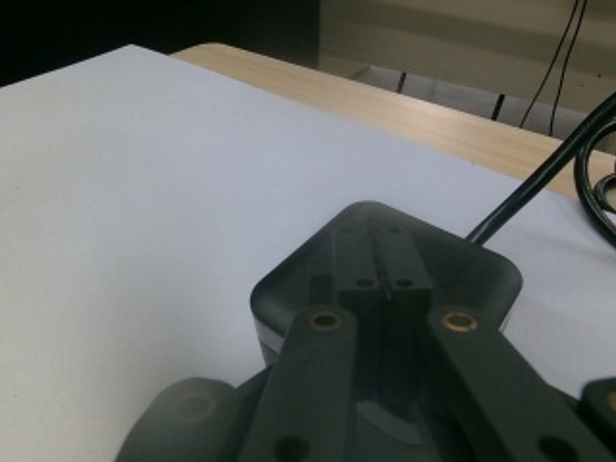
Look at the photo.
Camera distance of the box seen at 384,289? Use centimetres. 7.9 centimetres.
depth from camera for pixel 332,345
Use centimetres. 6.3 centimetres.
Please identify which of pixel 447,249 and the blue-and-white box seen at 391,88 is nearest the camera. The camera can't see the blue-and-white box from here.
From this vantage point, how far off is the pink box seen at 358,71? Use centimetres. I can't answer that: there isn't a pink box in the photo.
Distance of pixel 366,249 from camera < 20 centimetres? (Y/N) Y.
